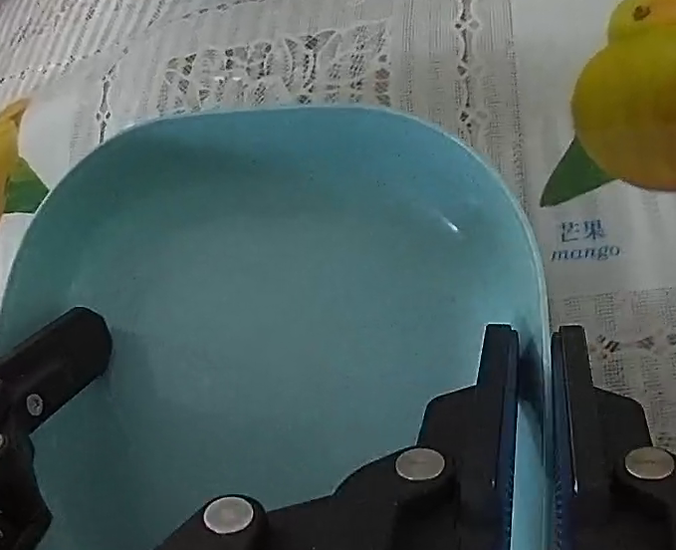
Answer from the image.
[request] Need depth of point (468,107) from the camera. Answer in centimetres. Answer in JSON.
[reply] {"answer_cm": 16.0}
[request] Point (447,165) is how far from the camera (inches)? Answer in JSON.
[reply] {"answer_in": 5.4}
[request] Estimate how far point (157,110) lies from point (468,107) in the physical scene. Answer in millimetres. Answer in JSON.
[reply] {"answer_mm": 103}
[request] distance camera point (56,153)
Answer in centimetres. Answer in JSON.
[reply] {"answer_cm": 20.4}
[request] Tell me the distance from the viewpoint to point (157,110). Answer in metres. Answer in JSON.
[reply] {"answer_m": 0.194}
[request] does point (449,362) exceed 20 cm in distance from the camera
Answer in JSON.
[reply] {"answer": false}
